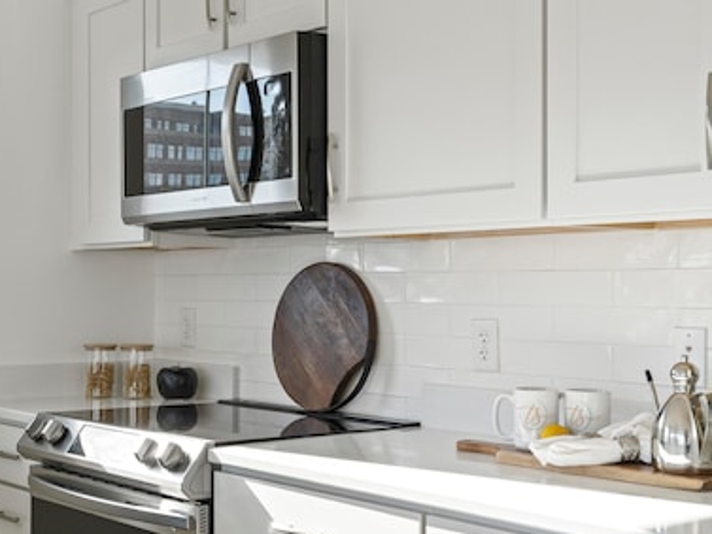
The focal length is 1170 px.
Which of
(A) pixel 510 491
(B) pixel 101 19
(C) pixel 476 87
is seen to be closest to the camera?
(A) pixel 510 491

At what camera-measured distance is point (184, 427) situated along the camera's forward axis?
2733mm

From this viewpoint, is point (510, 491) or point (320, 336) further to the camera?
point (320, 336)

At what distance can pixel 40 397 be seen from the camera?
3.44 m

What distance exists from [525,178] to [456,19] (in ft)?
1.24

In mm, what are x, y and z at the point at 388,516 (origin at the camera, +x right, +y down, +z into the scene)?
(57, 442, 2069)

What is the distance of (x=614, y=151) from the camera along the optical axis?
6.93 feet

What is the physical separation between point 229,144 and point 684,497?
1.31m

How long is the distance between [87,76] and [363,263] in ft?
3.55

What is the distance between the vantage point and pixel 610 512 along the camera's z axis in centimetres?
180

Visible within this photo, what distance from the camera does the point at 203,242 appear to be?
132 inches

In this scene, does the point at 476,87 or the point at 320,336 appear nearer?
the point at 476,87

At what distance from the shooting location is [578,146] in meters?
2.16

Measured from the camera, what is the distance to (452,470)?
216 centimetres

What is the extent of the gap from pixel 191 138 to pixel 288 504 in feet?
3.45

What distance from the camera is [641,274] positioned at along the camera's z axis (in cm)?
244

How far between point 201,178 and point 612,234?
1.01m

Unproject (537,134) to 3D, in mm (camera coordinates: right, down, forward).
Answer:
(338, -247, 2226)

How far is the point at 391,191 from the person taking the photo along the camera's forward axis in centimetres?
251

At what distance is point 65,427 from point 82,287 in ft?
2.60

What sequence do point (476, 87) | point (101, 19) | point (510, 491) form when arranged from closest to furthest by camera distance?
point (510, 491) < point (476, 87) < point (101, 19)

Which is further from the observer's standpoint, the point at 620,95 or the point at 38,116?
the point at 38,116

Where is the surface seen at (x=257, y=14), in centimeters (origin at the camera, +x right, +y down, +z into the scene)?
(-24, -61, 284)
